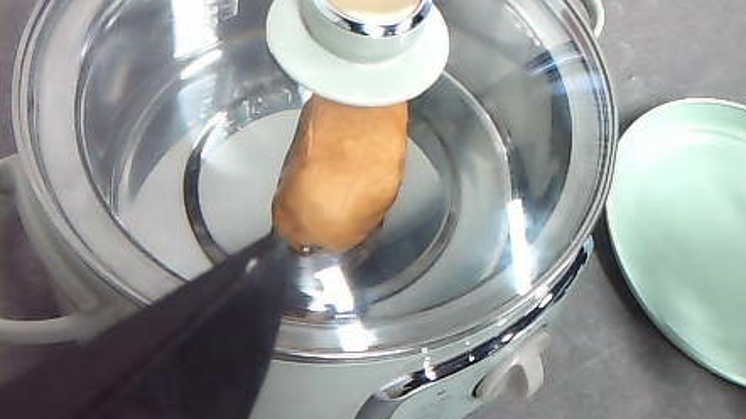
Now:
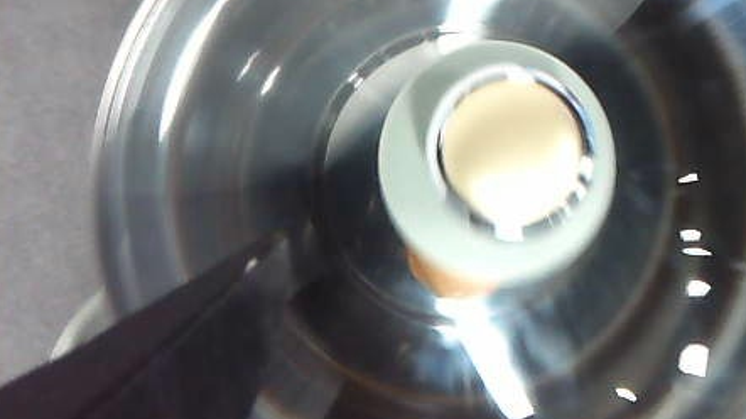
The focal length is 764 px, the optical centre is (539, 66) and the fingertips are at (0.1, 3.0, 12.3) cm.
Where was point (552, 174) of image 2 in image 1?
[401, 0]
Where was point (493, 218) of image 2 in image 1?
[360, 19]
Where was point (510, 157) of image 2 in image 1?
out of view
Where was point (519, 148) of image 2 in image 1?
out of view
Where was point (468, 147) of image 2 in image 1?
out of view
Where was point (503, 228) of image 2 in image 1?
[368, 25]
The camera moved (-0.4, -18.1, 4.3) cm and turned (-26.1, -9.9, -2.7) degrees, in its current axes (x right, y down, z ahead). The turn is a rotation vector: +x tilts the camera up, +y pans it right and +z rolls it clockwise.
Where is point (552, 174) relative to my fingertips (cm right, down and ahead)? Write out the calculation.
Match in image 1: (401, 0)
Lens distortion: small
With the camera's turn undone = (401, 0) rotated by (26.1, 9.9, 2.7) degrees = (538, -394)
Disparity in y = -394 − 174 = -568 px
Pixels from centre = -394 − 66 = -460 px
Depth = (focal length × move down − pixels from centre × move ahead) ÷ disparity = (764 × (-18.1) − (-460) × 4.3) ÷ (-568) = (-13828.4 − (-1978)) ÷ (-568) = -11850.4 ÷ (-568) = 20.9 cm
Right of the camera = (x − centre x) × depth ÷ focal length = (552 − 539) × 20.9 ÷ 764 = 0.4 cm
Down from the camera = (y − centre y) × depth ÷ focal length = (174 − 66) × 20.9 ÷ 764 = 3.0 cm
Offset = (right, down, depth) − fingertips = (0.4, 3.0, 20.9) − (0.1, 3.0, 12.3) = (0.3, 0.0, 8.6) cm
Would closing now pinch that exact spot? no
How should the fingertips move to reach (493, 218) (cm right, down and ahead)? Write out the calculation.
Match in image 1: (360, 19)
Lens distortion: small
With the camera's turn undone = (360, 19) rotated by (26.1, 9.9, 2.7) degrees = (493, -369)
Disparity in y = -369 − 218 = -587 px
Pixels from centre = -369 − 66 = -435 px
Depth = (focal length × move down − pixels from centre × move ahead) ÷ disparity = (764 × (-18.1) − (-435) × 4.3) ÷ (-587) = (-13828.4 − (-1870.5)) ÷ (-587) = -11957.9 ÷ (-587) = 20.4 cm
Right of the camera = (x − centre x) × depth ÷ focal length = (493 − 539) × 20.4 ÷ 764 = -1.2 cm
Down from the camera = (y − centre y) × depth ÷ focal length = (218 − 66) × 20.4 ÷ 764 = 4.1 cm
Offset = (right, down, depth) − fingertips = (-1.2, 4.1, 20.4) − (0.1, 3.0, 12.3) = (-1.3, 1.1, 8.1) cm
Would closing now pinch that exact spot? no
